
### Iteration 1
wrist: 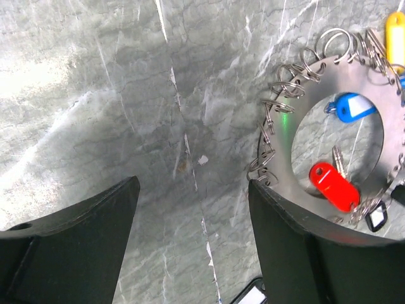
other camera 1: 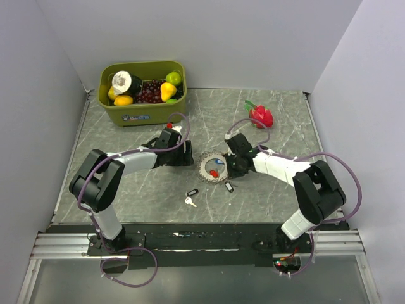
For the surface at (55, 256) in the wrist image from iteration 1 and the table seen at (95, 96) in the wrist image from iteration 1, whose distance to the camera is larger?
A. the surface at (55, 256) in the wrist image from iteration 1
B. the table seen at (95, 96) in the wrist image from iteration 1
B. the table seen at (95, 96) in the wrist image from iteration 1
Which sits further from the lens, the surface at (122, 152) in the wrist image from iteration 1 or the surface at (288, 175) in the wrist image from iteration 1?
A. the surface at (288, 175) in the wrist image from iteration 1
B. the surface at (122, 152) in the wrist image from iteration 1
A. the surface at (288, 175) in the wrist image from iteration 1

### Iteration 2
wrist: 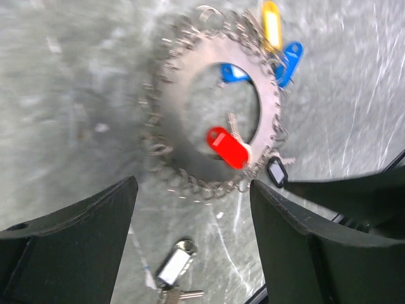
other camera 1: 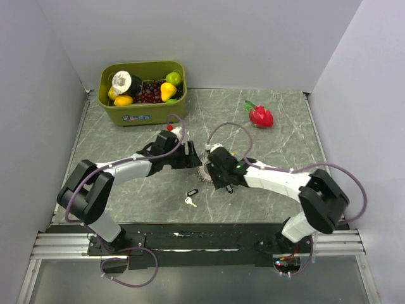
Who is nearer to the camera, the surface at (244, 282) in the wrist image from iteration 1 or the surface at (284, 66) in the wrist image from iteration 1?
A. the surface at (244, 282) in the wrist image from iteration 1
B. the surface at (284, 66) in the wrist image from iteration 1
B. the surface at (284, 66) in the wrist image from iteration 1

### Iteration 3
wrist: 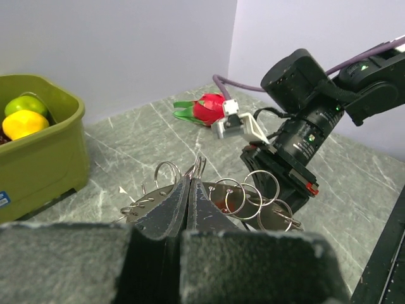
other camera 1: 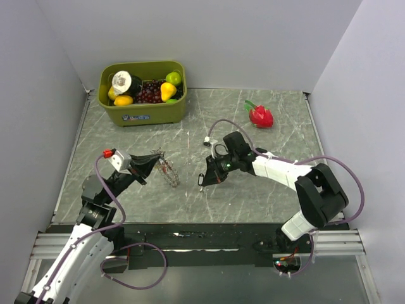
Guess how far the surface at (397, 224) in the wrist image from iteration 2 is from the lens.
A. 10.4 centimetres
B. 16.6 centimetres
B. 16.6 centimetres
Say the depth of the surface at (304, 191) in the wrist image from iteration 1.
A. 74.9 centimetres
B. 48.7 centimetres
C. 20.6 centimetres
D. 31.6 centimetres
C. 20.6 centimetres
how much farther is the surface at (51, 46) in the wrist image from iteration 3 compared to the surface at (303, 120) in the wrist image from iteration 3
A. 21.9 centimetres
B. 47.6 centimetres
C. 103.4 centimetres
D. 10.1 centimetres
A. 21.9 centimetres
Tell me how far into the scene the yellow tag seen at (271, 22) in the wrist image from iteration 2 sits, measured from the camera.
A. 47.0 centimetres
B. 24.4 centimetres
B. 24.4 centimetres
